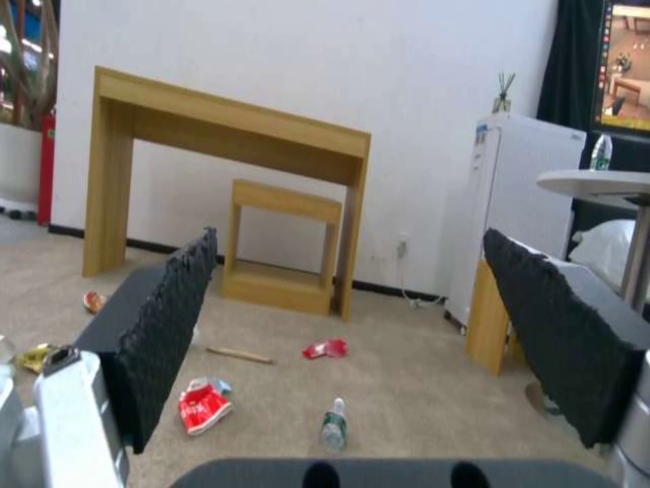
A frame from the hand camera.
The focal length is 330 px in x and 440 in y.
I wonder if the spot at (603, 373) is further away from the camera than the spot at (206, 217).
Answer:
No.
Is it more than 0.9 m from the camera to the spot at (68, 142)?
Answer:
Yes.
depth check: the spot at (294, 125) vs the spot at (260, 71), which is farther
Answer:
spot at (260, 71)
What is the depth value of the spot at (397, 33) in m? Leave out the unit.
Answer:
2.23
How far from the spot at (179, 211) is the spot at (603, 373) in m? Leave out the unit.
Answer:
2.34
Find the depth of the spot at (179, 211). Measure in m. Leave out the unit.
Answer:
2.17
